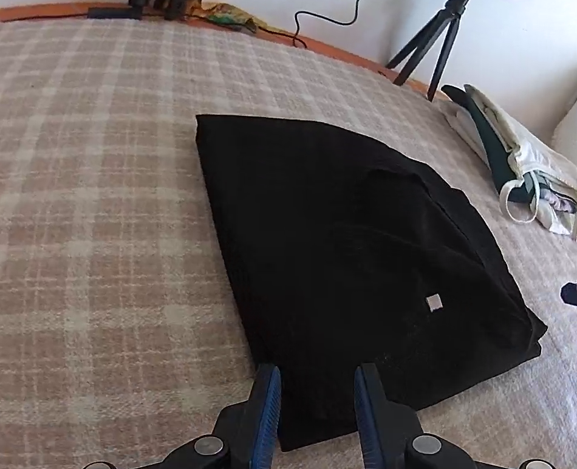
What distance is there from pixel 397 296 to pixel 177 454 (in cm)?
16.4

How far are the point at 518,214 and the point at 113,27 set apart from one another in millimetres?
524

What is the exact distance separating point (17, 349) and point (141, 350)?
0.188ft

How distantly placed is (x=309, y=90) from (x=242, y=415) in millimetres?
357

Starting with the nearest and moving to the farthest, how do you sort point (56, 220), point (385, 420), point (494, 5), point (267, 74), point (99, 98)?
point (385, 420) < point (56, 220) < point (99, 98) < point (267, 74) < point (494, 5)

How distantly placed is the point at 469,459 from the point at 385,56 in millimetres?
660

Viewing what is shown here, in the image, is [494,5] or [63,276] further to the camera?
[494,5]

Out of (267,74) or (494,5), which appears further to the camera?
(494,5)

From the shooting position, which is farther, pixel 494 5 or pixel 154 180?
pixel 494 5

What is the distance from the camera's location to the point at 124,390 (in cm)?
13.0

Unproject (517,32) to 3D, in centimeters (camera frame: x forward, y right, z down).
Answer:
(57.6, 45.4, -43.5)

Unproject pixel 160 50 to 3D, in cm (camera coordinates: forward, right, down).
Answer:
(32.4, -12.9, -18.5)

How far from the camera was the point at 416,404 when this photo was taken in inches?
6.68

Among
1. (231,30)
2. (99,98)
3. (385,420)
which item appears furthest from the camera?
(231,30)

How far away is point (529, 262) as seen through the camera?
0.341 metres

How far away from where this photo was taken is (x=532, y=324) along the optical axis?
23.0cm

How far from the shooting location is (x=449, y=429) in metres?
0.173

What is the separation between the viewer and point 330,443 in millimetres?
147

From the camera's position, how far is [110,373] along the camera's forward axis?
13.2 centimetres

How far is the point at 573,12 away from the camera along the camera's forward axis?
0.526 m

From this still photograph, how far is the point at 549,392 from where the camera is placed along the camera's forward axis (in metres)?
0.225

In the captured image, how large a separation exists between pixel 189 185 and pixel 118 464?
0.517 ft

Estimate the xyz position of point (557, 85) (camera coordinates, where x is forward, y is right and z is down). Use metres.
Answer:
(0.705, 0.663, -0.404)
